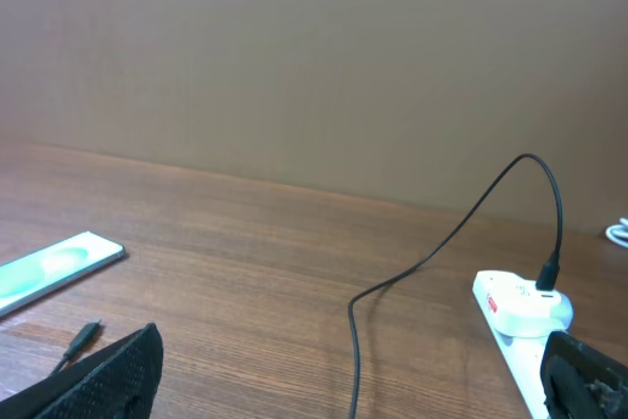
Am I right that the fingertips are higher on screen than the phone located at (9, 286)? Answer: no
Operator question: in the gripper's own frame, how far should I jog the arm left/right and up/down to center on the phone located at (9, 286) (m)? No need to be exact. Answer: left by 0.31 metres / down by 0.14 metres
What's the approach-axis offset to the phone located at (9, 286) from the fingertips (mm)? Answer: about 217 millimetres
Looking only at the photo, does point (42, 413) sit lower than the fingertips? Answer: yes
